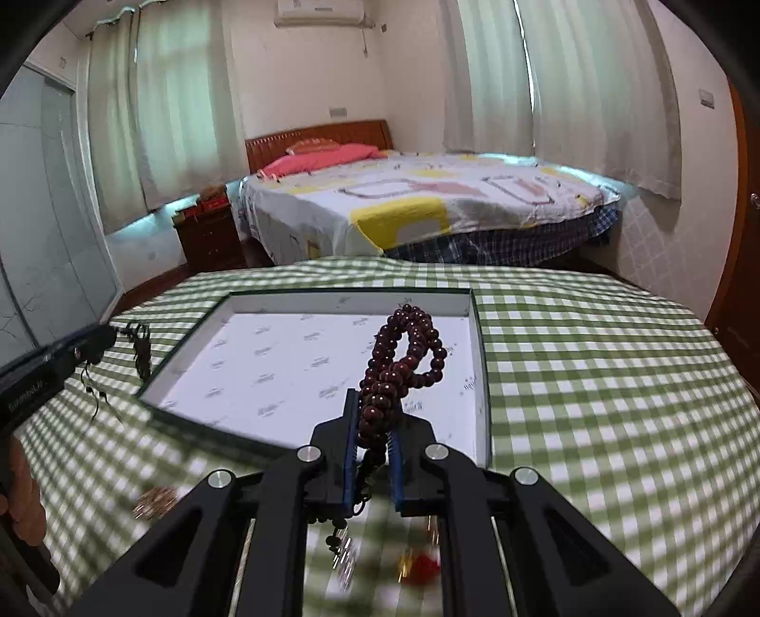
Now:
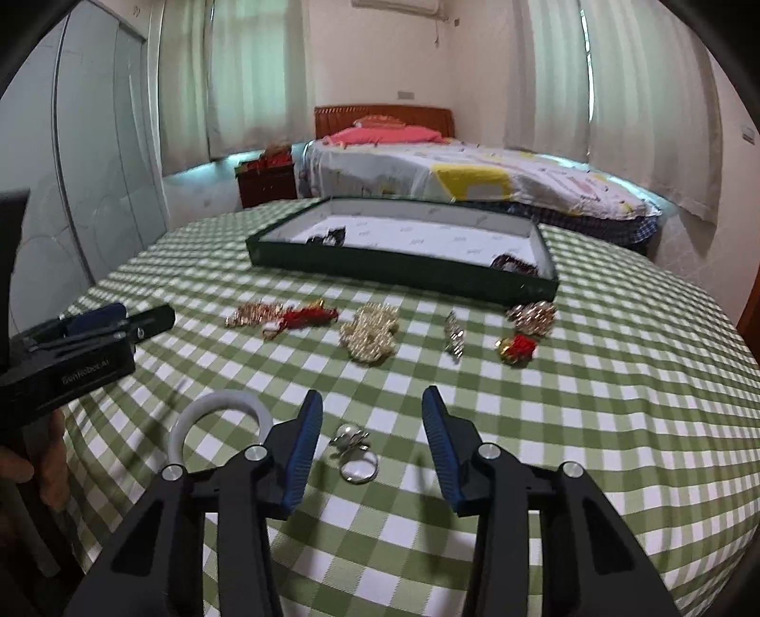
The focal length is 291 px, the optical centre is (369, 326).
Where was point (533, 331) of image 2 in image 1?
hidden
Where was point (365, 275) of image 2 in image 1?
[251, 447]
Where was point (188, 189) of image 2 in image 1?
[131, 244]
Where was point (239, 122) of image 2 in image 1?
[171, 167]
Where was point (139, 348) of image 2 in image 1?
[80, 525]
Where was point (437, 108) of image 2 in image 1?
[371, 121]
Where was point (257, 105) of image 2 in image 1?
[188, 146]
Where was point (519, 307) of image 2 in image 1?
hidden
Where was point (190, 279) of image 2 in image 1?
[104, 430]
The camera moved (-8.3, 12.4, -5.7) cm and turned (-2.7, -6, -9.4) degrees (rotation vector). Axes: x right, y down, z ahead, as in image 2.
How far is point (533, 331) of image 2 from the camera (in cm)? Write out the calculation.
Same point in image 1: hidden, so can't triangulate
Estimated depth ≈ 19.6 cm
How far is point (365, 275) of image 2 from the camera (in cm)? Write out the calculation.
Same point in image 1: (251, 447)
Lens distortion: too large to triangulate
Estimated depth ≈ 27.6 cm
